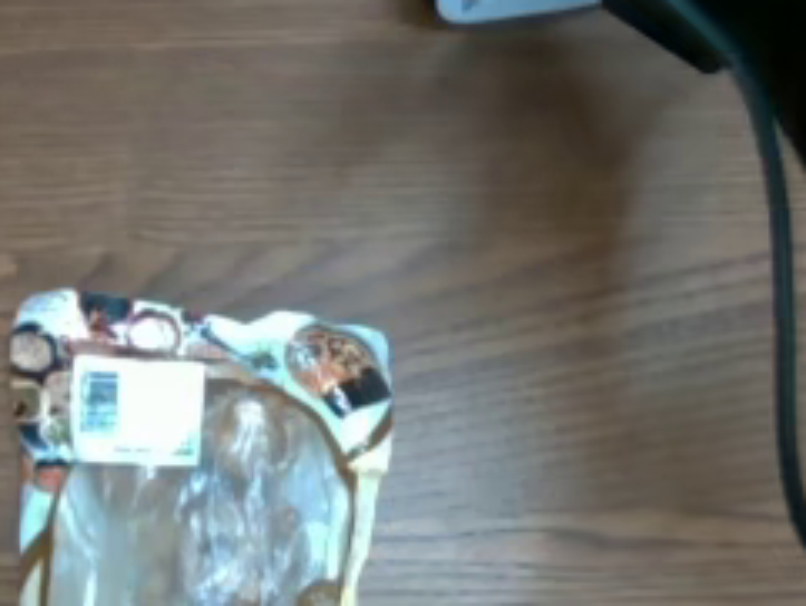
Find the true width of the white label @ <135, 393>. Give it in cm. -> 4.7
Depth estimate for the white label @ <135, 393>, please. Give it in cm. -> 41.0
